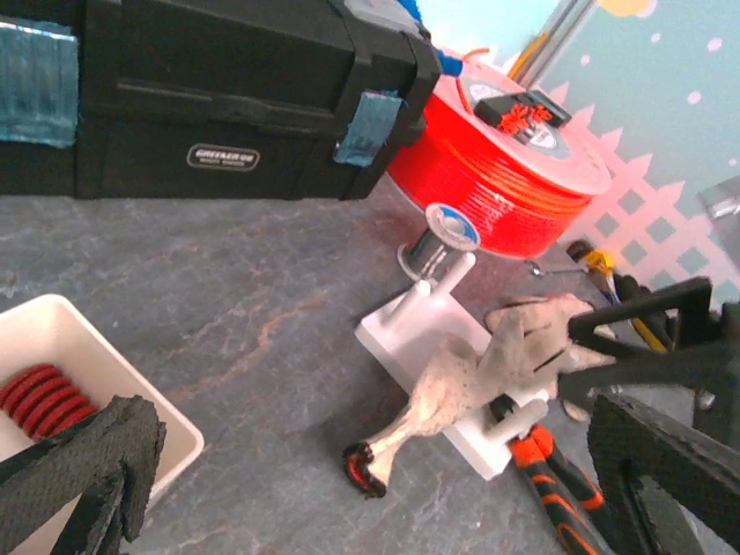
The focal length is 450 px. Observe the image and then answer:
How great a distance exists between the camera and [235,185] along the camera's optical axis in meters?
0.416

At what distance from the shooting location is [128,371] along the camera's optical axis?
0.708 feet

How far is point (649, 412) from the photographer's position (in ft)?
0.271

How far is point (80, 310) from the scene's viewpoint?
29.7 centimetres

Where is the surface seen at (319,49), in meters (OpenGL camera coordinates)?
(-0.044, 0.178, -0.341)

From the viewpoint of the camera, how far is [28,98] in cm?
26.4

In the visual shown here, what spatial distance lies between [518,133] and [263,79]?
1.099ft

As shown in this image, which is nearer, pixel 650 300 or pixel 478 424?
pixel 650 300

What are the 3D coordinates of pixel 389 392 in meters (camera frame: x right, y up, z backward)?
(0.010, -0.089, -0.365)

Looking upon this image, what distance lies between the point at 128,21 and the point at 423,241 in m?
0.306

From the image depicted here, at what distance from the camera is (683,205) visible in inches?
26.52

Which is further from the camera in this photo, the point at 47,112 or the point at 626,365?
the point at 47,112

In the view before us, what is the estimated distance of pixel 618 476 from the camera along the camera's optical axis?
84 millimetres

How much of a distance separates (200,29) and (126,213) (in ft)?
0.529

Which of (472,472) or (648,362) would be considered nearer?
(648,362)

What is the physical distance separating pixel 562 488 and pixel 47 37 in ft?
1.533

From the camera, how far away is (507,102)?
0.578 m

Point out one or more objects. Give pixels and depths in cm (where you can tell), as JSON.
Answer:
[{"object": "small wire spool", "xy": [445, 231]}, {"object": "small white box", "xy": [87, 347], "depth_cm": 22.4}]
